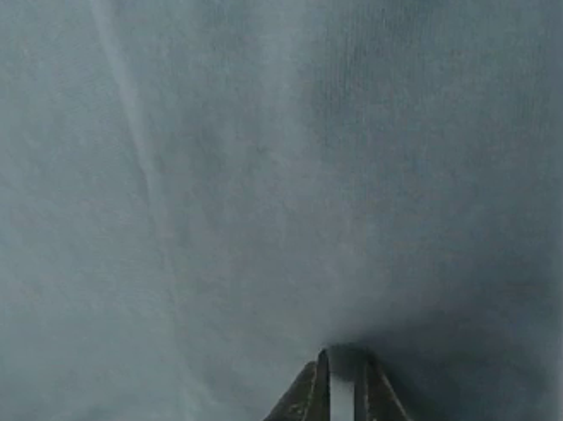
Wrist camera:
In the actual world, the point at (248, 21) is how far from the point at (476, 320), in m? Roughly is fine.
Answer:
About 0.07 m.
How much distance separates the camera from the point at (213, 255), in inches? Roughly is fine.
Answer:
Looks like 6 in.
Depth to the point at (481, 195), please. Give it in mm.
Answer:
That's 118 mm.
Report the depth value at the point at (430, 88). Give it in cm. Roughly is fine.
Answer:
The point at (430, 88) sits about 12 cm away.
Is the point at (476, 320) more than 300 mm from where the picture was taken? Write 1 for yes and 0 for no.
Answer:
0
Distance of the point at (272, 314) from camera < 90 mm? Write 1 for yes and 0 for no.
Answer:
0
